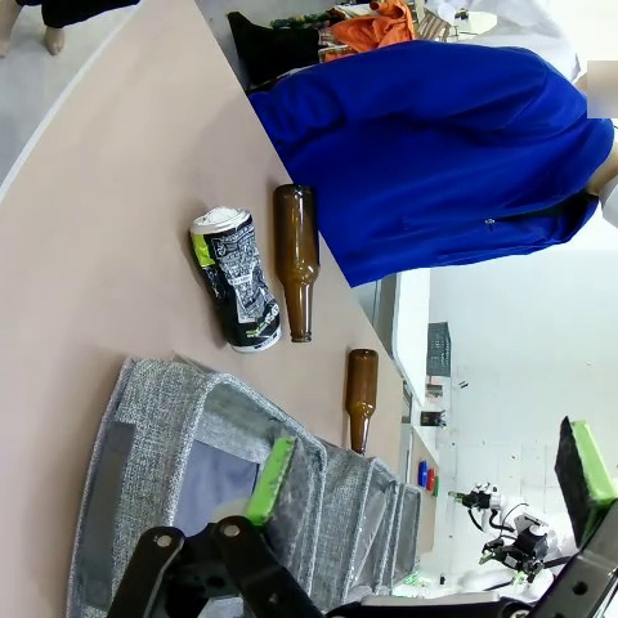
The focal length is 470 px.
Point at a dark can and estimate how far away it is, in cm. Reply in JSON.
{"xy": [223, 234], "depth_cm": 38.1}
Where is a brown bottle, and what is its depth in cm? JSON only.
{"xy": [294, 225], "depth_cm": 54.5}
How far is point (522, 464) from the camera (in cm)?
328.1
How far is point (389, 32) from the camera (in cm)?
171.4
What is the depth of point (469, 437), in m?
3.468
